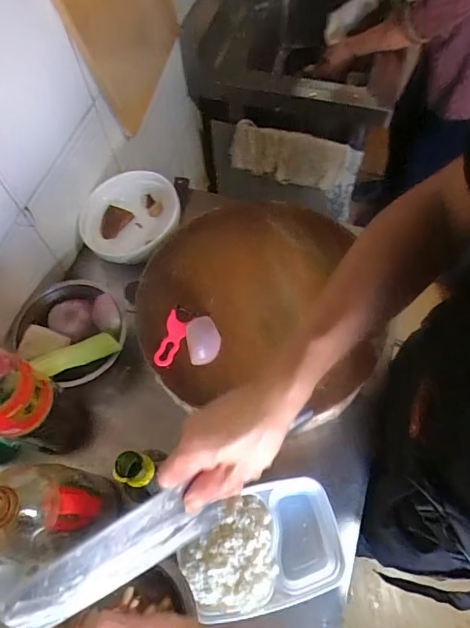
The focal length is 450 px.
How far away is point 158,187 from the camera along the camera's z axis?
2.897 feet

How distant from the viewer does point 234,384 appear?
0.68m

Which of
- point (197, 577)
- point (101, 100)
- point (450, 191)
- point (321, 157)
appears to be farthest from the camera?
point (321, 157)

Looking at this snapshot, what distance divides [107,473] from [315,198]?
0.93 metres

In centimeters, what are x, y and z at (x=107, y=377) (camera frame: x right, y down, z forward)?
(-21.5, 10.7, 76.4)

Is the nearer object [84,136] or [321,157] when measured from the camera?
[84,136]

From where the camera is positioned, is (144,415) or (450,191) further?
(144,415)

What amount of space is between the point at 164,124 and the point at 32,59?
411 millimetres

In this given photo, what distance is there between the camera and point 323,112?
1097 millimetres

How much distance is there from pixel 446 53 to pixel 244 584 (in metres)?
1.23

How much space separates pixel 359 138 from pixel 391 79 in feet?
0.62

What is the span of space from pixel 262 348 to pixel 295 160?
0.75 meters

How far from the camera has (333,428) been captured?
27.75 inches

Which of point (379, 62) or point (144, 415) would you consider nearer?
point (144, 415)

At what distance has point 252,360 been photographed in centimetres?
68.6

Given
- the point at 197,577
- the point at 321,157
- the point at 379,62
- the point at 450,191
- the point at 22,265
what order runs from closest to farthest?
the point at 450,191 < the point at 197,577 < the point at 22,265 < the point at 379,62 < the point at 321,157

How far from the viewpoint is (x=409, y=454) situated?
471 millimetres

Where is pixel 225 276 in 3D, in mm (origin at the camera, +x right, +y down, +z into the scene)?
(-16, -60, 727)

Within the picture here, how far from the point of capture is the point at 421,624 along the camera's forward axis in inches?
48.01

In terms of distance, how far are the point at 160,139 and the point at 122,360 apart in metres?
0.76

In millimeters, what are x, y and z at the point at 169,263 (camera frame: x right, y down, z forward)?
(-108, -82, 746)

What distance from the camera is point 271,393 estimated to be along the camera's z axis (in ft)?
1.26

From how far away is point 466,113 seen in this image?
3.897 feet
